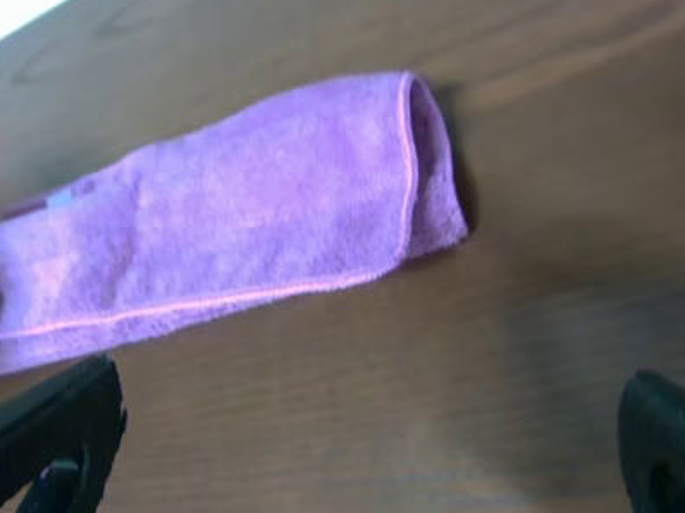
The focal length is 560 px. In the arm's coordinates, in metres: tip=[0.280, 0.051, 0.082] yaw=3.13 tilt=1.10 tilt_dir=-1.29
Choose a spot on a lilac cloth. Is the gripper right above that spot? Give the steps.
Lilac cloth: pixel (257, 212)
Where the gripper would land: (524, 479)
Offset right in the image ≈ -0.096 m
Offset up in the image ≈ 0.110 m
Image right, in the arm's axes = (cos(yaw), sin(yaw)) = (cos(3.13), sin(3.13)) = (-1.000, 0.012)
Image up, in the arm's axes = (-sin(yaw), cos(yaw)) = (-0.012, -1.000)
Move = offset right · image right + offset up · image up = -0.096 · (-1.000, 0.012) + 0.110 · (-0.012, -1.000) = (0.095, -0.111) m
Target = tip + move = (0.280, 0.051) + (0.095, -0.111) = (0.375, -0.060) m
Length of the move = √(0.095² + (-0.111)²) = 0.146 m
Lined up (within 0.02 m)? 0.146 ≥ 0.02, so no
